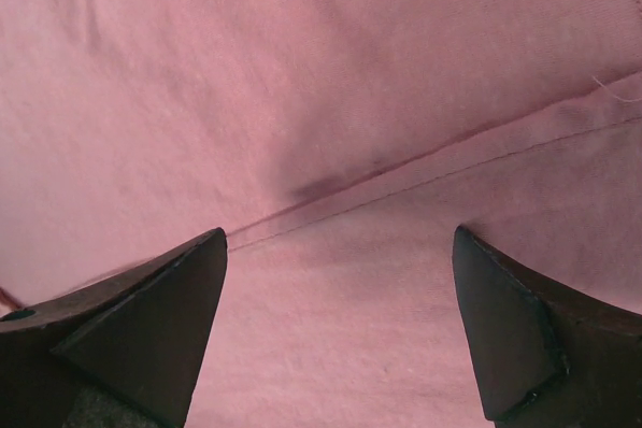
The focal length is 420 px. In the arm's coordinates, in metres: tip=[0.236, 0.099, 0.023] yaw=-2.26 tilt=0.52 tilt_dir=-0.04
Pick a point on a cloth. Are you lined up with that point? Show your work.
Cloth: at (333, 98)
Going straight down, the gripper lands at: (352, 219)
Offset right in the picture ≈ -0.006 m
Offset up in the picture ≈ 0.045 m
Picture right, in the arm's axes = (cos(yaw), sin(yaw)) = (cos(-2.26), sin(-2.26)) = (-0.636, -0.772)
Picture up, in the arm's axes = (-sin(yaw), cos(yaw)) = (0.772, -0.636)
Move = offset right × picture right + offset up × picture up = -0.006 × (-0.636, -0.772) + 0.045 × (0.772, -0.636) = (0.039, -0.024) m
New position = tip + move = (0.236, 0.099) + (0.039, -0.024) = (0.275, 0.075) m
Distance to move = √(0.039² + (-0.024)²) = 0.046 m
Lined up (within 0.02 m)? 0.046 ≥ 0.02, so no
